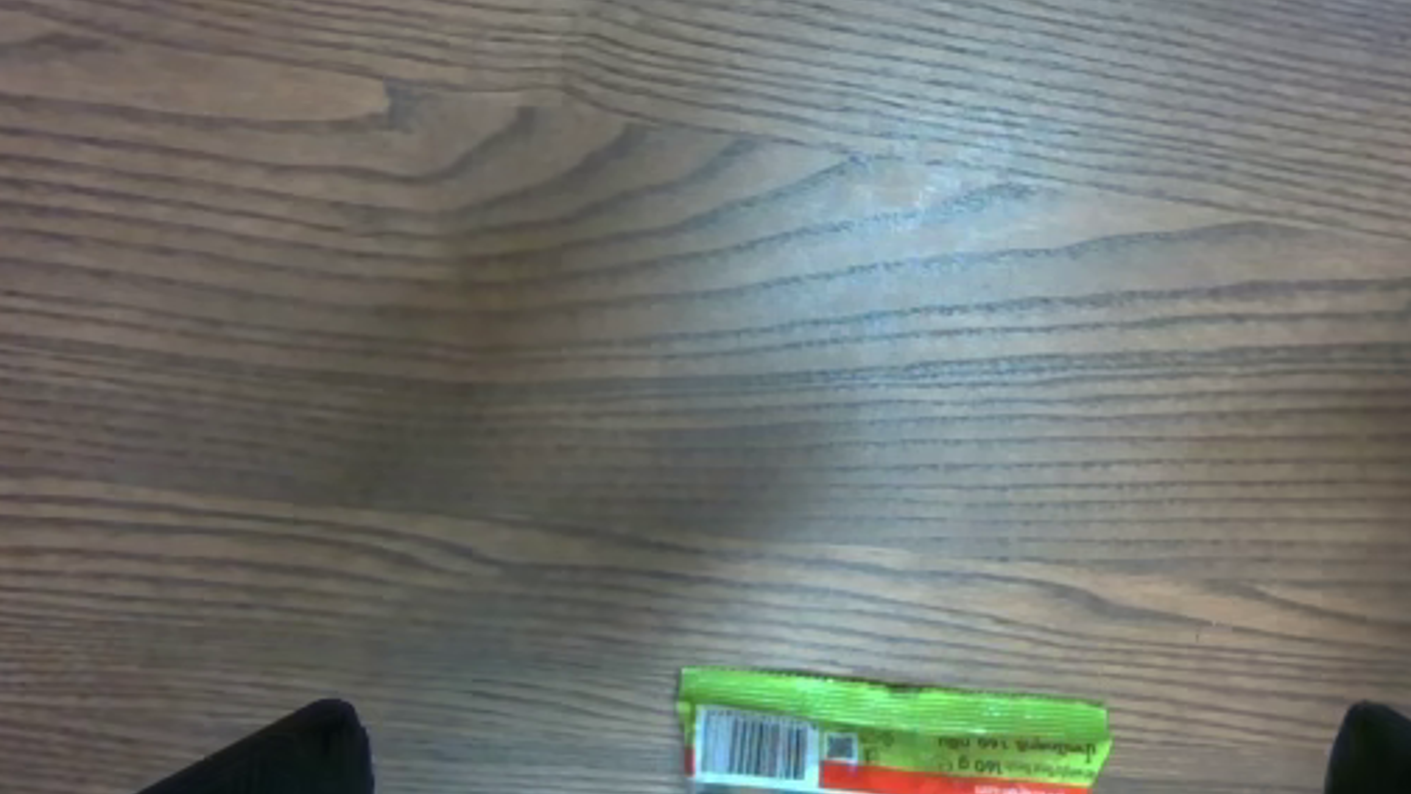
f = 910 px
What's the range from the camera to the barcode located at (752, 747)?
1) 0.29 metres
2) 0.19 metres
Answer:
1
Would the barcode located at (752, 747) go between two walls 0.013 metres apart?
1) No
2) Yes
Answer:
1
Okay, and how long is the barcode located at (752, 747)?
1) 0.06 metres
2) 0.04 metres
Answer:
2
